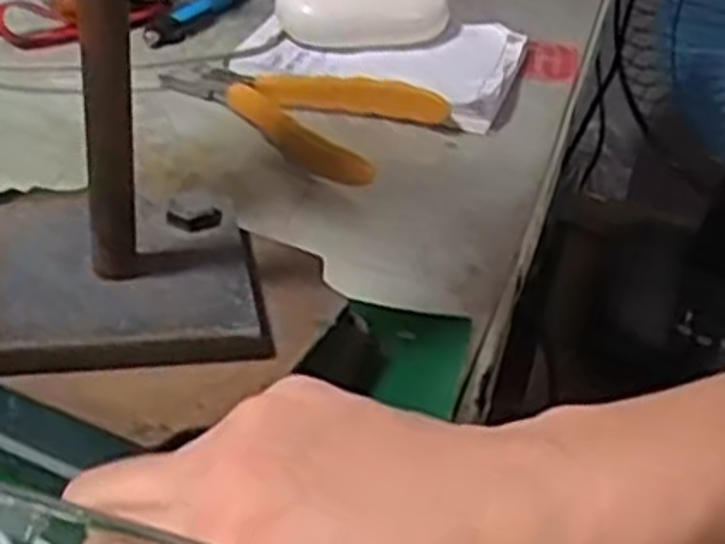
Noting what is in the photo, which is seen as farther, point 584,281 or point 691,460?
point 584,281

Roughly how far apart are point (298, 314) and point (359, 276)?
8.3 cm

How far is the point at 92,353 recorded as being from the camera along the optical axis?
306mm

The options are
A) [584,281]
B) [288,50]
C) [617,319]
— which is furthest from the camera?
[584,281]

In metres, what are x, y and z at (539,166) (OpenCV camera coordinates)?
(0.085, -0.051, 0.503)

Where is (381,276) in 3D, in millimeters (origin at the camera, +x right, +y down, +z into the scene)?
(8, 2, 420)

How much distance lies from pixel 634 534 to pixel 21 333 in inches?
6.99

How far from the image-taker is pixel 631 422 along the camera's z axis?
0.906ft

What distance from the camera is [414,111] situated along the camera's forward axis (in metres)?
0.516

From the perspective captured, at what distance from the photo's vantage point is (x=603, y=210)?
106.7cm

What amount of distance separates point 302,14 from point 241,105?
83 mm

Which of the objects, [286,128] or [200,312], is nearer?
[200,312]

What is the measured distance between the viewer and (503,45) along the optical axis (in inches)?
22.80

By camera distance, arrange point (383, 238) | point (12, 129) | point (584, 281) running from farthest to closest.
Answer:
point (584, 281) → point (12, 129) → point (383, 238)

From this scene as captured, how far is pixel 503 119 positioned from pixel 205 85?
150mm

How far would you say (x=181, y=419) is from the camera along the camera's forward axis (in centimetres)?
29.8

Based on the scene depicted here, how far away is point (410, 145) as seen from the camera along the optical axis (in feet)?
1.670

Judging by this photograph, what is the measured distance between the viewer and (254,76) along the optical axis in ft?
1.728

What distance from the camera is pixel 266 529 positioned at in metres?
0.233

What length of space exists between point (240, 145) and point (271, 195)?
0.148 feet

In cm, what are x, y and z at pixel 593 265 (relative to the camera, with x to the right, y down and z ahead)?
(22.8, -0.6, 105.0)

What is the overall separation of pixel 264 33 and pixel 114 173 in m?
0.286

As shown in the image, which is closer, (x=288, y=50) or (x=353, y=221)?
(x=353, y=221)
